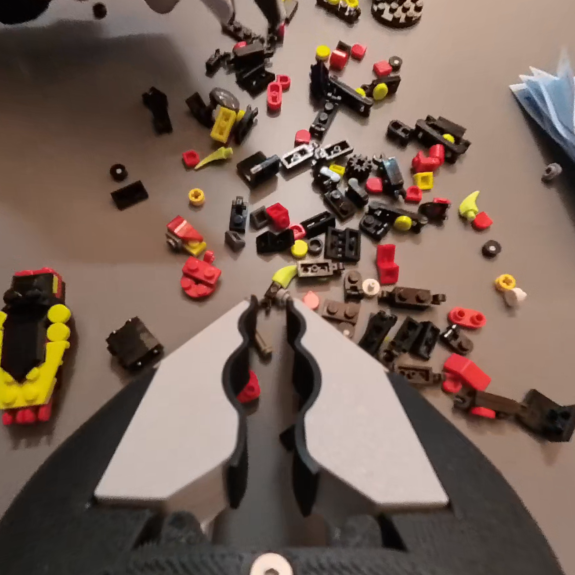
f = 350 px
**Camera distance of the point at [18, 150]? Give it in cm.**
18.9 centimetres.

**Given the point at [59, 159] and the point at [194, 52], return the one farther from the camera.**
The point at [194, 52].

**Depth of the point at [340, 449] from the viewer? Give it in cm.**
7.0 centimetres.

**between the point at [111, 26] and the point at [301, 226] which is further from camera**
The point at [111, 26].

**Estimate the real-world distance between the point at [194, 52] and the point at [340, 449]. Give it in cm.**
23.9 centimetres.

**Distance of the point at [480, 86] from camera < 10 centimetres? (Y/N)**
N.

